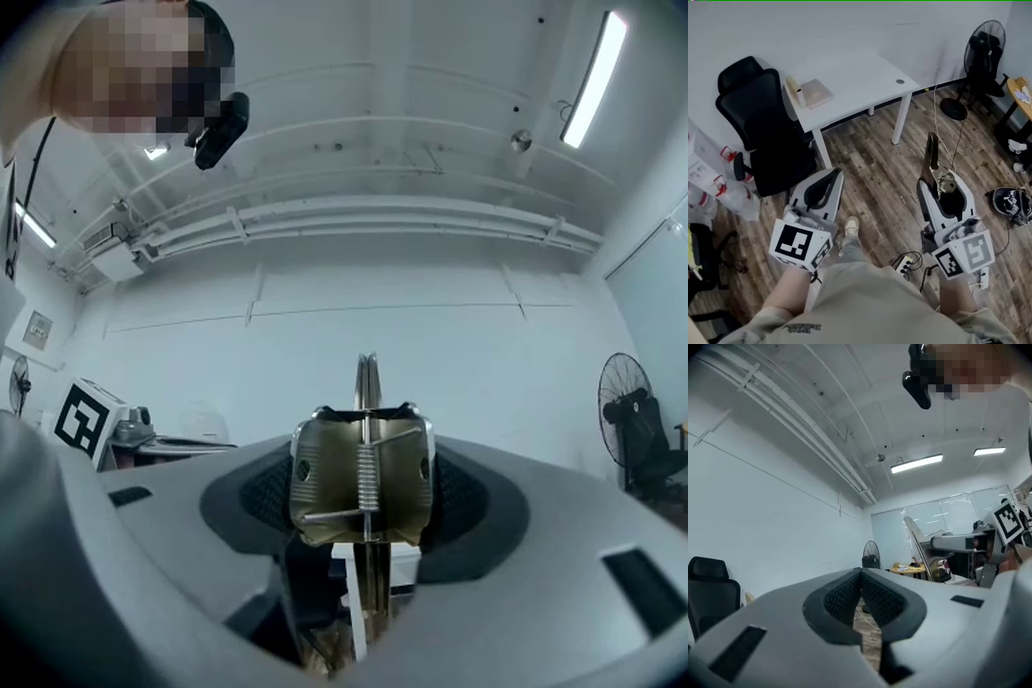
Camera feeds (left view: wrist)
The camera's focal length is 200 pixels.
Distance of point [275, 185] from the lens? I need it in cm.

Looks like 175.4cm.

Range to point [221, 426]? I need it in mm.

1419mm from the camera.

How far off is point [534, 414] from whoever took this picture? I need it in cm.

Somewhere near 118.2cm.

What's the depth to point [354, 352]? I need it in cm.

The camera is 156.9cm from point [354, 352].

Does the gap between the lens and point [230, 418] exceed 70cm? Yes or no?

yes

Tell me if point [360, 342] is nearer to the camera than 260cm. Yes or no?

yes

